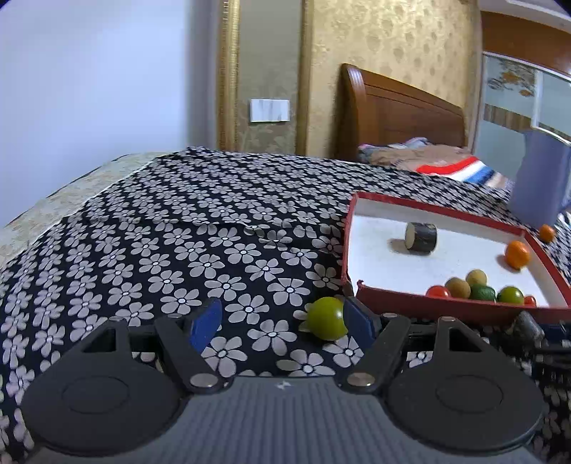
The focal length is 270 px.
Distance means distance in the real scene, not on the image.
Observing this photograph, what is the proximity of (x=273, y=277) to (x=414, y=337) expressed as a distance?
0.18 m

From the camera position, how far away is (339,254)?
0.29 metres

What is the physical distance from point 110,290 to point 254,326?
0.497 feet

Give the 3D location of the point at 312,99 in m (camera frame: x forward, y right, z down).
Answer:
(1.093, 0.133, -0.627)

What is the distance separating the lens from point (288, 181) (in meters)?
0.50

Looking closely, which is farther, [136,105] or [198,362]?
[136,105]

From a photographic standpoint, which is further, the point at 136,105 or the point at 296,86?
the point at 296,86

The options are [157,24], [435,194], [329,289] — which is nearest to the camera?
[329,289]

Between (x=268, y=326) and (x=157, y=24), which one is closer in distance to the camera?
(x=268, y=326)

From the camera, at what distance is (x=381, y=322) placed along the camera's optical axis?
99 millimetres

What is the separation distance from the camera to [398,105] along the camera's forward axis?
52.35 inches

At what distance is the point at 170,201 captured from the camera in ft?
1.31

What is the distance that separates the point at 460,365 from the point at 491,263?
32.9cm

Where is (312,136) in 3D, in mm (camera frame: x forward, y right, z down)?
(1185, 138, -472)

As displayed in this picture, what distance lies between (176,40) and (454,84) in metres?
2.40

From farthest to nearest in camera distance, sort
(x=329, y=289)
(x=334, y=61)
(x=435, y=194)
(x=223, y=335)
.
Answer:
(x=334, y=61)
(x=435, y=194)
(x=329, y=289)
(x=223, y=335)

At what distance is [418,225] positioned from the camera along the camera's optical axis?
0.965 feet

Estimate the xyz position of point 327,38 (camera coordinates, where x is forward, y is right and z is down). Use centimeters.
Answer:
(98.3, 20.7, -93.2)

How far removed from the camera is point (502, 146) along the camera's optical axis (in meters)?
2.40

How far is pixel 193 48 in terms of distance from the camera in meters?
0.75

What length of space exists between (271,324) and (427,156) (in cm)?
137.7

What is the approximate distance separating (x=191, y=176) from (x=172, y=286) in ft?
1.07

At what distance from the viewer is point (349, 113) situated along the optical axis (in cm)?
116.9
